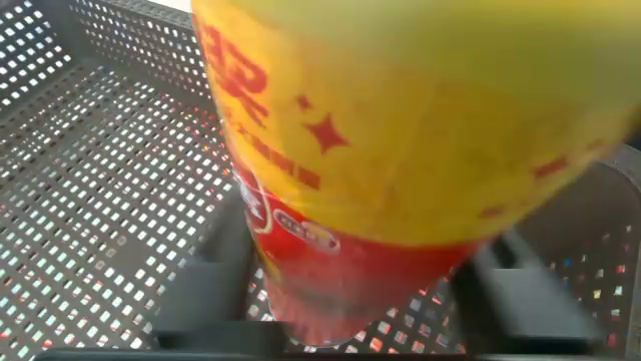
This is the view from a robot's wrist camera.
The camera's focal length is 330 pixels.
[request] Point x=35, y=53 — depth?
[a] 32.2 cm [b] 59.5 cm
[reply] [a]
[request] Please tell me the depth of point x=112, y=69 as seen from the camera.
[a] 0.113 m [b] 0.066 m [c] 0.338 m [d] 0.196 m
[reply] [c]
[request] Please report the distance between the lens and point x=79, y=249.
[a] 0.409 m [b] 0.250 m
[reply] [b]
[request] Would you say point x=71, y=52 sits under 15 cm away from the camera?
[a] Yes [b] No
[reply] [b]
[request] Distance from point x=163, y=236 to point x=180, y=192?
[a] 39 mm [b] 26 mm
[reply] [a]
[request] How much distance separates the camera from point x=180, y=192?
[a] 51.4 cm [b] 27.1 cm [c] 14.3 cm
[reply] [b]
